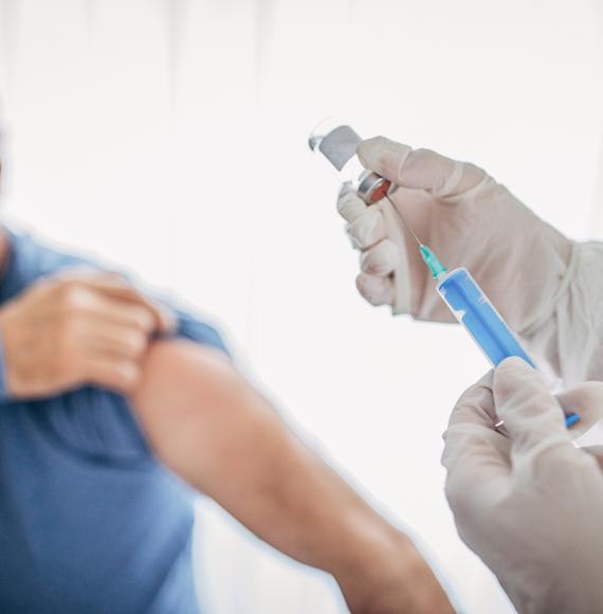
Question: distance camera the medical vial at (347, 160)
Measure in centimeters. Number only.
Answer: 42.3

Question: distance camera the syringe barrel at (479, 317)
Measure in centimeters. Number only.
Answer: 39.1

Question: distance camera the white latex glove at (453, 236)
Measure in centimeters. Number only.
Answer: 46.6

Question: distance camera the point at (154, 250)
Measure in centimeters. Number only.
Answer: 49.8

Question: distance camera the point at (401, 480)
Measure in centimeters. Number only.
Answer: 54.4

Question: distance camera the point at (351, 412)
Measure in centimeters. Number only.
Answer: 53.0

